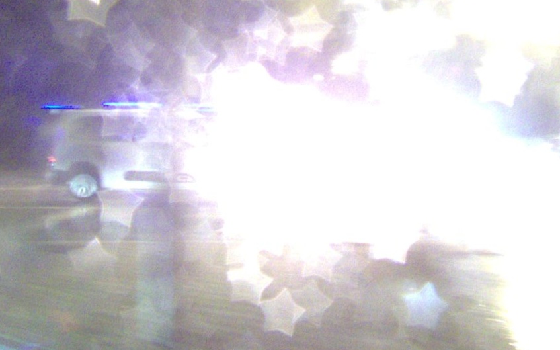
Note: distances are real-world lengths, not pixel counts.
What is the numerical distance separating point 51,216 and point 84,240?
0.83 m

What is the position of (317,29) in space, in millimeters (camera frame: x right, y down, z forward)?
(356, -1344, 6178)

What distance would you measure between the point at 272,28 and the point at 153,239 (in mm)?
7819

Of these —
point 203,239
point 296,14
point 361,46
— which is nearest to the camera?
point 296,14

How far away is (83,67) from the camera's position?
4292cm

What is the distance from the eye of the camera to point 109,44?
41566 millimetres

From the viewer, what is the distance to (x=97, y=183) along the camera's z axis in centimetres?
1330

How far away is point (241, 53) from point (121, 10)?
29422 millimetres

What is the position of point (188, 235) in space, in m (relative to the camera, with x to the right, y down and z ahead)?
(-1.77, 1.13, 13.00)

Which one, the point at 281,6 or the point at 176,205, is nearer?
the point at 281,6

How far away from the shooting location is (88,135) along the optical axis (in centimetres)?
1329

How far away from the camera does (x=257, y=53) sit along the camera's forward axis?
33.0 metres

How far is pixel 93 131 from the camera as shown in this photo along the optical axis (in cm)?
1322

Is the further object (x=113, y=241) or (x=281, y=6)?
(x=113, y=241)

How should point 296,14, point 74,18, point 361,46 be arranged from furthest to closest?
1. point 74,18
2. point 361,46
3. point 296,14

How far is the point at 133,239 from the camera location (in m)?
13.1

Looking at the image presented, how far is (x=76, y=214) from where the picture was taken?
13.2 m

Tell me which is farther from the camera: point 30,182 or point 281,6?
point 30,182

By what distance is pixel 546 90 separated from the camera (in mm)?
49643

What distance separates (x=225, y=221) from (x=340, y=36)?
17.1 ft

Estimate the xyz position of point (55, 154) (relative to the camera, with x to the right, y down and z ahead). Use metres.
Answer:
(-4.44, -0.41, 13.32)

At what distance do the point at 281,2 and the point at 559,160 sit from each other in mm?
28988

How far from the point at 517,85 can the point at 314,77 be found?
186 feet
